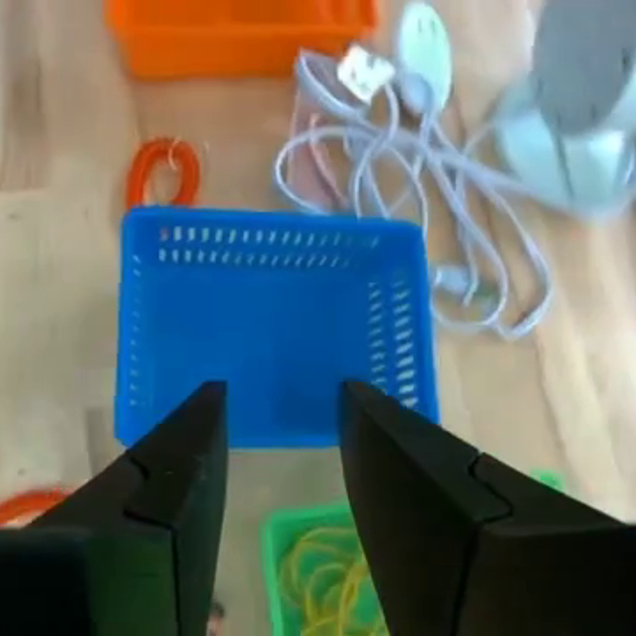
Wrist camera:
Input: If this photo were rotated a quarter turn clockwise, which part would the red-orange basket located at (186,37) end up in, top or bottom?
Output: top
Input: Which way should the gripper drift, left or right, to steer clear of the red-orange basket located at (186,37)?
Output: right
